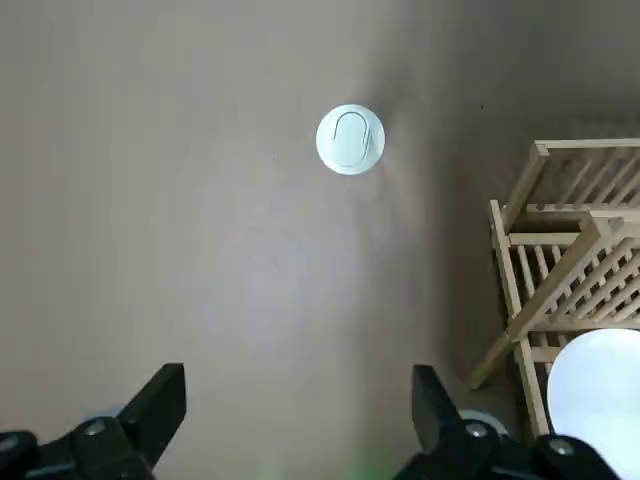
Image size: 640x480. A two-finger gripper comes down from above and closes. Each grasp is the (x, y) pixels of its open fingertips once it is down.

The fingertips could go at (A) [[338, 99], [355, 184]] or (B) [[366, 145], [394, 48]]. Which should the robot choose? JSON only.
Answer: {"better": "A", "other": "finger_hits_object"}

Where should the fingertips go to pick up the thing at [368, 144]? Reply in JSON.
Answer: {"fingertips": [[347, 183], [351, 97]]}

